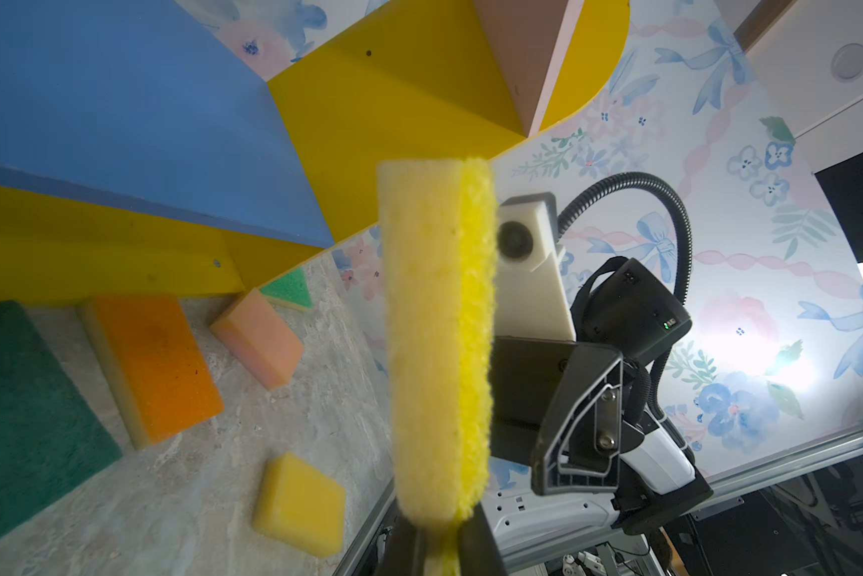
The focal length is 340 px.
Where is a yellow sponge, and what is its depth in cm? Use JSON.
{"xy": [300, 508], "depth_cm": 35.1}
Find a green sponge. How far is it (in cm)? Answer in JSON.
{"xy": [60, 438], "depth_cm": 20.7}
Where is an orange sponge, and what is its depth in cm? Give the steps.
Location: (137, 327)
Edge pixels: (122, 296), (181, 430)
Apparent size = sqrt((181 - 122)^2 + (430 - 296)^2) = 146 px
Real size: about 11.5 cm
Distance = focal length * real size / apparent size = 340 * 11.5 / 146 = 26.8 cm
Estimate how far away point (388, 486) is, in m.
0.58
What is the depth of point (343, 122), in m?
0.40
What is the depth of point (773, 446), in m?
0.67
